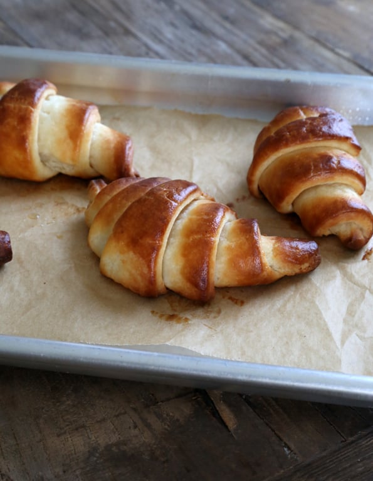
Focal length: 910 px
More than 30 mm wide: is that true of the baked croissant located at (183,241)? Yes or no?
yes
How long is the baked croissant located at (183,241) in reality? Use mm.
130 mm
